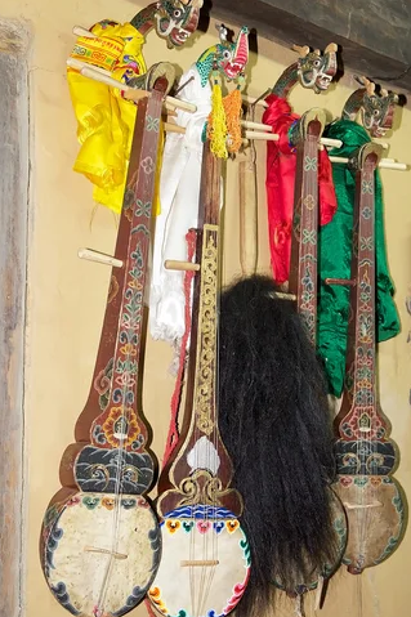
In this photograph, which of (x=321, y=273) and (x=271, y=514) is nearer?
(x=271, y=514)

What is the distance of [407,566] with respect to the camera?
2.36m

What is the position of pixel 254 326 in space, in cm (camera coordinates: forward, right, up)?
(179, 11, -4)

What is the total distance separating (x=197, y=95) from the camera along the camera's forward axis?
1821mm

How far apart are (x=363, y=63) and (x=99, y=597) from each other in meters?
1.56

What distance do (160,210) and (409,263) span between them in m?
0.93

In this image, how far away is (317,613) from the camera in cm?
213

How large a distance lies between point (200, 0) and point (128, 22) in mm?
193

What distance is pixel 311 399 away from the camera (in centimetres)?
179

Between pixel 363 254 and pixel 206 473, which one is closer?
pixel 206 473

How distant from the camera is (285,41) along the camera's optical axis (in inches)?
86.2

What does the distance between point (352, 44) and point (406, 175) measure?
0.47 m

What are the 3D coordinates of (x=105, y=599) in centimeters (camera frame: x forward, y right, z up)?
(156, -19, -55)

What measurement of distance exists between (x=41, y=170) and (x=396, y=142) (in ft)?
3.87

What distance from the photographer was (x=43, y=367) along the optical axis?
1.70 metres

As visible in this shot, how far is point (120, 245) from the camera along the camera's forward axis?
65.8 inches

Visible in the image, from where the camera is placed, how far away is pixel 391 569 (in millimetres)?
2313

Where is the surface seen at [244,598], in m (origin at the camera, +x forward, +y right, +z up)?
(1.77, 0.08, -0.62)

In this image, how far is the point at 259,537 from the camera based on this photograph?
68.5 inches

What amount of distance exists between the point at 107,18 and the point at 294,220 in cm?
61

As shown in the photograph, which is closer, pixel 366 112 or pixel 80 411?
pixel 80 411
